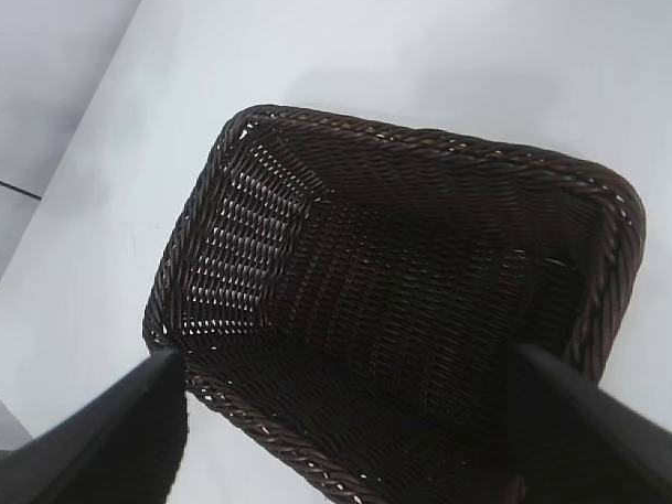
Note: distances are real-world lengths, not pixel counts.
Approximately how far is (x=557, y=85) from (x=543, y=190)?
0.177 meters

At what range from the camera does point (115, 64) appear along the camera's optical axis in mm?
739

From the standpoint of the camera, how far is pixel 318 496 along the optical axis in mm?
378

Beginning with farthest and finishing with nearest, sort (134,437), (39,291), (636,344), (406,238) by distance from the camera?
(39,291) > (406,238) > (636,344) > (134,437)

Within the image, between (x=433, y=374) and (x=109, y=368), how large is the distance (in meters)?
0.319

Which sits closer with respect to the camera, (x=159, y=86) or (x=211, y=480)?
(x=211, y=480)

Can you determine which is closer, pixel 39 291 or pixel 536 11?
pixel 536 11

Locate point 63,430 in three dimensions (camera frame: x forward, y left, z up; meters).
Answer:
(0.087, 0.041, -0.027)

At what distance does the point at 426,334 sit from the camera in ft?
1.245

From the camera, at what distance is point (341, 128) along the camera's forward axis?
349 mm

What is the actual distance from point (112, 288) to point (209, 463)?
226 millimetres

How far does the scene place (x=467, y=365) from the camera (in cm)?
35.9

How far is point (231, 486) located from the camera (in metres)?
0.415

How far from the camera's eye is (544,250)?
354 millimetres

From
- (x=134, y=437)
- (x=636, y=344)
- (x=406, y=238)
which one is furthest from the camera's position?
(x=406, y=238)

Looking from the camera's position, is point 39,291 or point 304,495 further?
point 39,291

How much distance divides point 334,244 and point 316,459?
7.71 inches

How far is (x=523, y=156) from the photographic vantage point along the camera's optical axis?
270mm

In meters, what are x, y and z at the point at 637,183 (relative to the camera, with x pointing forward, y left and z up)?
(0.353, -0.186, 0.042)

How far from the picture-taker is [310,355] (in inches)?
16.27

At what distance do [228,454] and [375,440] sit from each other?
0.161m

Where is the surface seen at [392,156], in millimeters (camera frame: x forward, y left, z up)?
(331, -33, 56)

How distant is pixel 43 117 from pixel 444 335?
591mm
